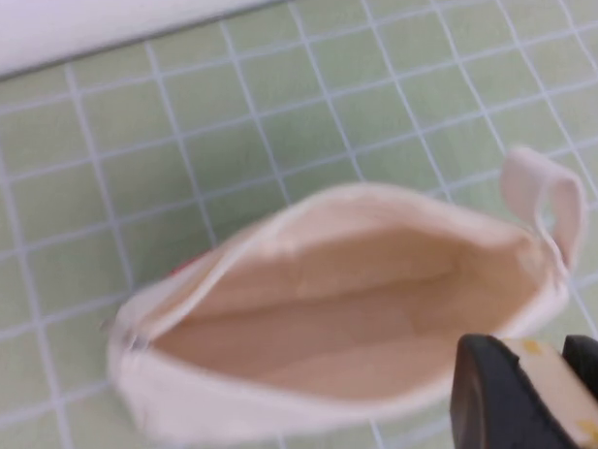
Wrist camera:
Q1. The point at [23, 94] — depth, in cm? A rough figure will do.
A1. ~35 centimeters.

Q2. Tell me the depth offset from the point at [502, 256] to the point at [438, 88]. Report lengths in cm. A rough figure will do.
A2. ~14 centimeters.

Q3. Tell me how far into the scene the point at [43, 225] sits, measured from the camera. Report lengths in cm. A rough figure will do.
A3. ~32 centimeters.

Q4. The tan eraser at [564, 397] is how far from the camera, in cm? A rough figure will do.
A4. ~9 centimeters.

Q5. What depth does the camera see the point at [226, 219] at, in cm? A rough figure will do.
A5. ~34 centimeters.

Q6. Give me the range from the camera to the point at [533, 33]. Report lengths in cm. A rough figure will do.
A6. ~43 centimeters.

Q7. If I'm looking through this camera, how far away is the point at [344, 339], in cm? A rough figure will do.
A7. ~30 centimeters.

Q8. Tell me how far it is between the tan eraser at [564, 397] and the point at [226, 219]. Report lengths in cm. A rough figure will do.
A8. ~27 centimeters.

